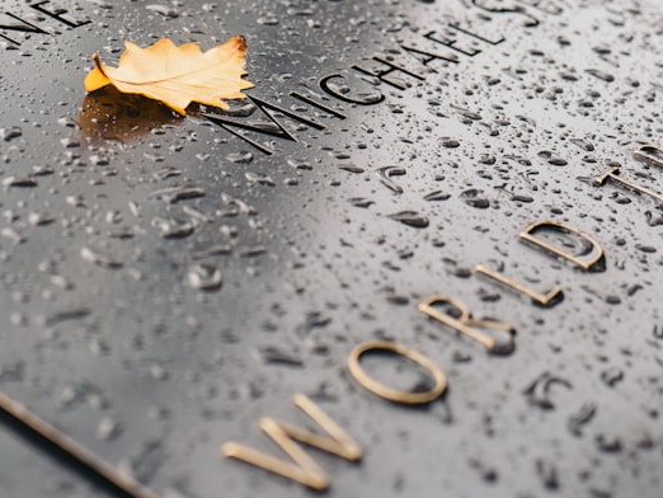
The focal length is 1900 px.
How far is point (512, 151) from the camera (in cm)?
62.5
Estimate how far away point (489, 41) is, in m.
0.717
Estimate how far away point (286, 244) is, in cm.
55.1
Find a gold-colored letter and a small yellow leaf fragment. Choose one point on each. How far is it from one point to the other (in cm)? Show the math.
Gold-colored letter: at (295, 450), depth: about 47.5 cm
Small yellow leaf fragment: at (177, 73), depth: about 64.0 cm
Offset in the image plane: about 10.2 cm
Depth offset = 64.0 - 47.5 = 16.5 cm
Distance = sqrt(offset in the image plane^2 + depth offset^2) = sqrt(10.2^2 + 16.5^2) = 19.4 cm
